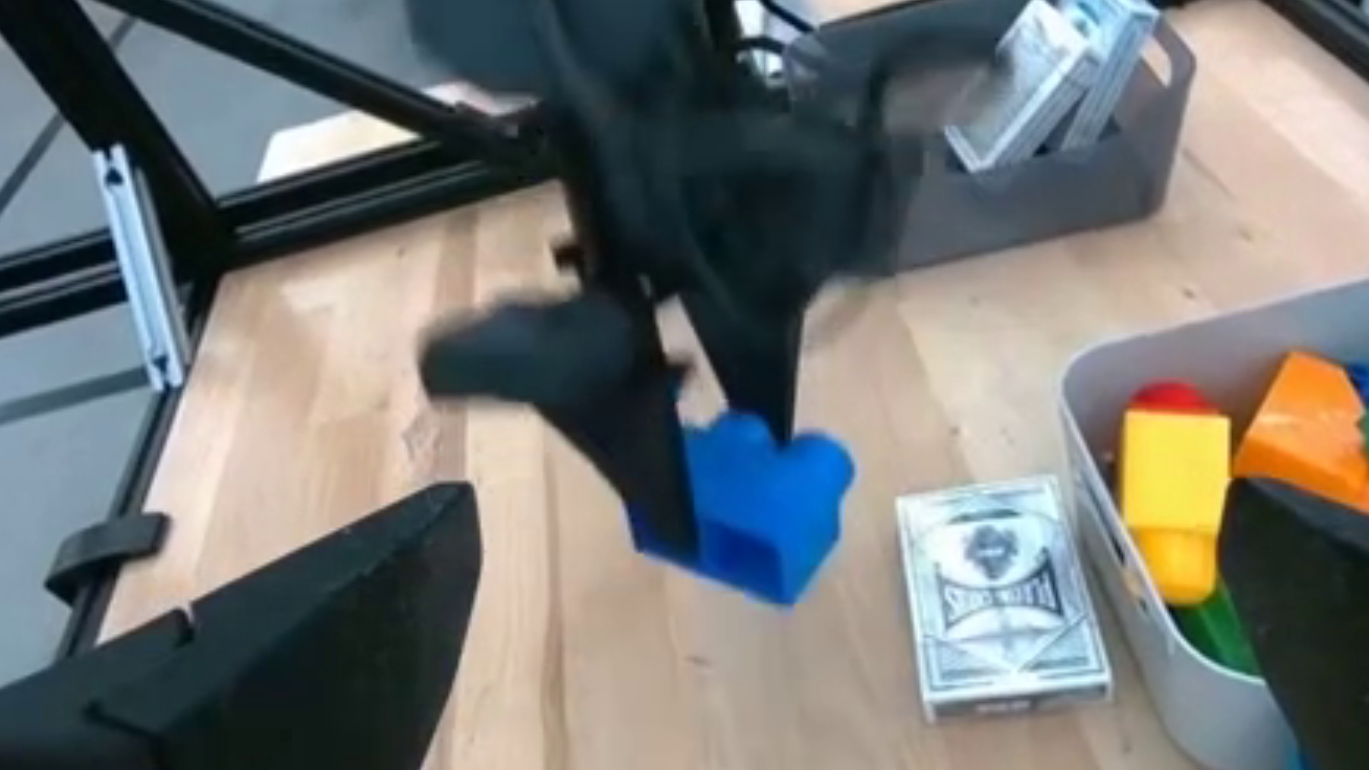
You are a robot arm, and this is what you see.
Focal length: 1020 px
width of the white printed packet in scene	66 mm
